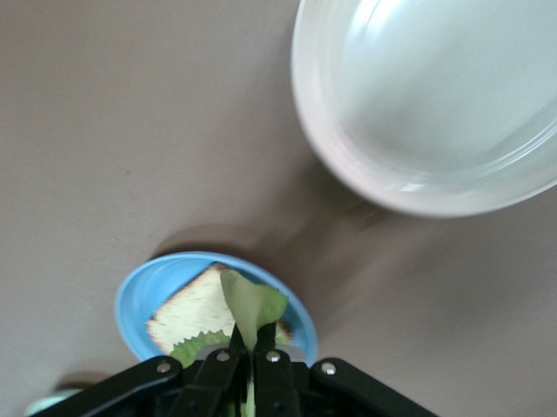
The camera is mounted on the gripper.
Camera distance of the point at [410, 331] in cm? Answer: 31.6 cm.
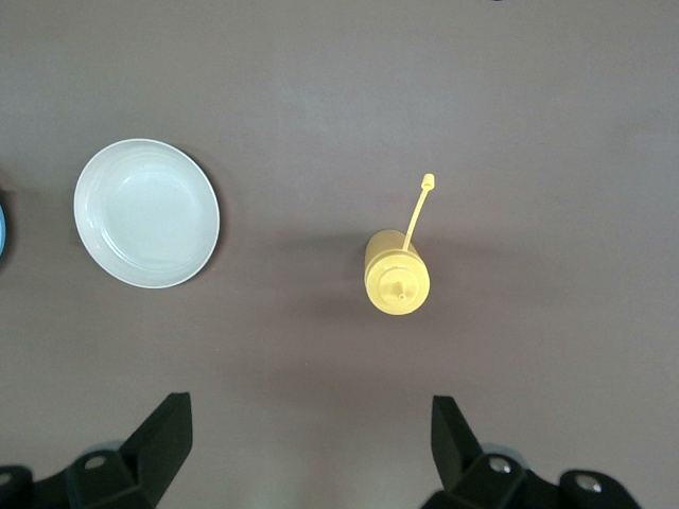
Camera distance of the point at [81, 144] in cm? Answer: 55.1 cm.
